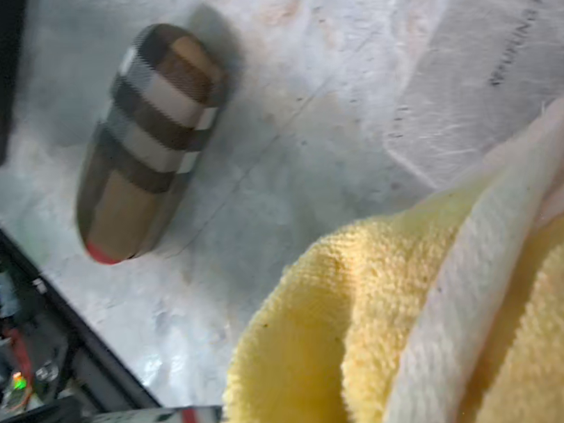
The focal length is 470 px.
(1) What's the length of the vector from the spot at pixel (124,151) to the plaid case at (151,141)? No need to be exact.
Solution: 21 millimetres
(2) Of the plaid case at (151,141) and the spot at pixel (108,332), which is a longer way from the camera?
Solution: the spot at pixel (108,332)
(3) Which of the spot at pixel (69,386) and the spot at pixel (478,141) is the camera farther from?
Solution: the spot at pixel (69,386)
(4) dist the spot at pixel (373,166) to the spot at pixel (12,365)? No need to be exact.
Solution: 396 millimetres
